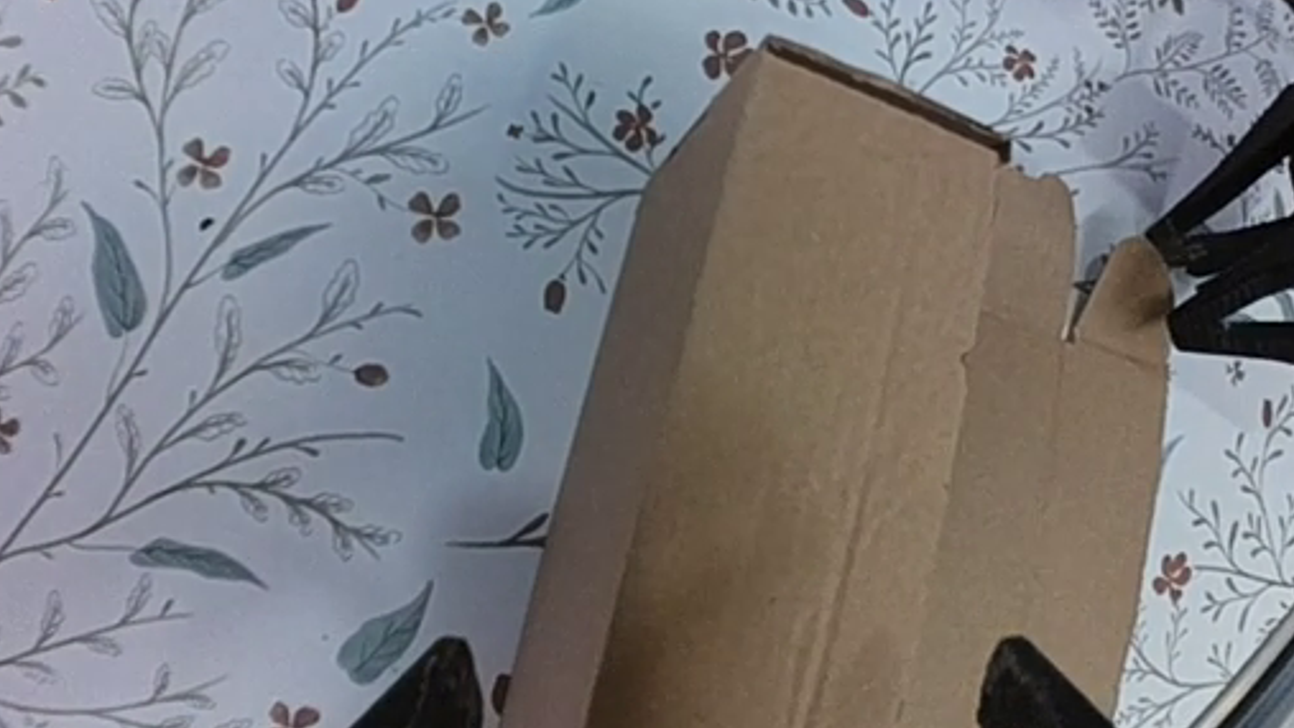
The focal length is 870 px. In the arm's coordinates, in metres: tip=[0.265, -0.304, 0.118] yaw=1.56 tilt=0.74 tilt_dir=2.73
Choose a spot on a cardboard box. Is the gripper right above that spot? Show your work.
Cardboard box: at (858, 468)
Where the gripper would land: (666, 639)
Offset right in the picture ≈ 0.030 m
Offset up in the picture ≈ 0.025 m
Picture right, in the arm's axes = (cos(yaw), sin(yaw)) = (cos(1.56), sin(1.56)) = (0.011, 1.000)
Picture up, in the arm's axes = (-sin(yaw), cos(yaw)) = (-1.000, 0.011)
Move = offset right · picture right + offset up · picture up = 0.030 · (0.011, 1.000) + 0.025 · (-1.000, 0.011) = (-0.025, 0.030) m
Goal = tip + move = (0.265, -0.304) + (-0.025, 0.030) = (0.240, -0.274) m
Distance to move = √((-0.025)² + 0.030²) = 0.039 m
Lined up (within 0.02 m)? 0.039 ≥ 0.02, so no
